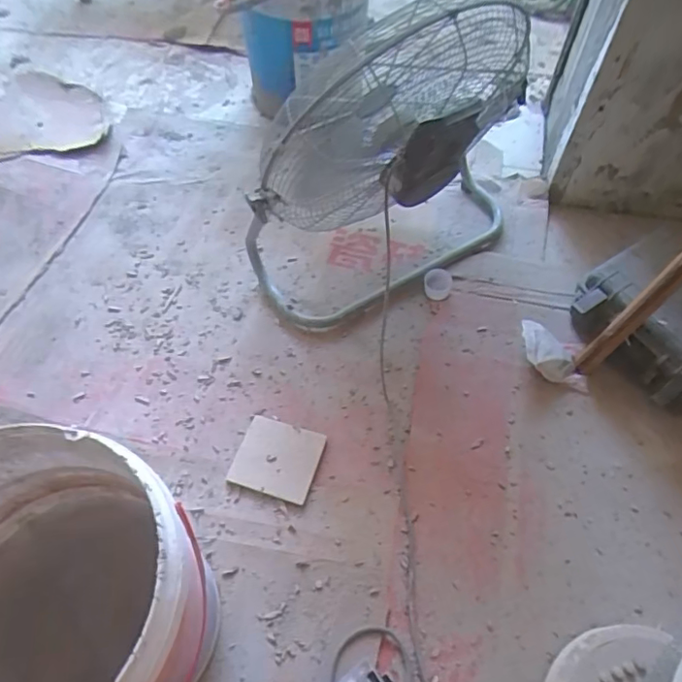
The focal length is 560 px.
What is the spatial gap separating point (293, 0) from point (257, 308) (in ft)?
2.077

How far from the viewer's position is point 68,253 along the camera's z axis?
109.7cm

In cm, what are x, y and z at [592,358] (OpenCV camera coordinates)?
(44.0, 3.1, 96.8)

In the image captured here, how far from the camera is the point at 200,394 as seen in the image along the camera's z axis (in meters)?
0.978

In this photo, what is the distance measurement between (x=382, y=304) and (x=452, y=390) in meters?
0.221

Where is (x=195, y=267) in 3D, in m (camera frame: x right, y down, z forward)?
(-0.286, -0.144, 1.116)

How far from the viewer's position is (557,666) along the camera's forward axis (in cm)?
73.6

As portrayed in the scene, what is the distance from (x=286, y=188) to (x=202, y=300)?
0.307 metres

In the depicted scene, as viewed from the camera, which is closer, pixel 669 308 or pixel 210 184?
pixel 669 308

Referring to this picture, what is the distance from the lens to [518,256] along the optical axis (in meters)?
1.156

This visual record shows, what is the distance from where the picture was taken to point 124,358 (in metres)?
1.010

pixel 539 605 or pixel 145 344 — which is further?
pixel 145 344

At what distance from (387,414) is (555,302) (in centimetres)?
42.1

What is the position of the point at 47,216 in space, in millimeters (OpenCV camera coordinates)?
(-591, -249, 1153)

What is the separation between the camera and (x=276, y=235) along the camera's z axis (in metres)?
1.172

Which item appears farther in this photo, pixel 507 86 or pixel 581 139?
pixel 581 139

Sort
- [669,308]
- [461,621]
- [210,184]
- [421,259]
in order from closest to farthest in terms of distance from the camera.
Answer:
[461,621] → [669,308] → [421,259] → [210,184]

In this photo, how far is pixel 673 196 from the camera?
1163 mm

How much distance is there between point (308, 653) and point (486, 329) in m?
0.622

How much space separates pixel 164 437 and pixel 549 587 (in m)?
0.643

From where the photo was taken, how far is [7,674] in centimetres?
63.4

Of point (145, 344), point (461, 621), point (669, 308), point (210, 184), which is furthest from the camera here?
point (210, 184)

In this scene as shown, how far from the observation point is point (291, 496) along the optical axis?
0.874 m
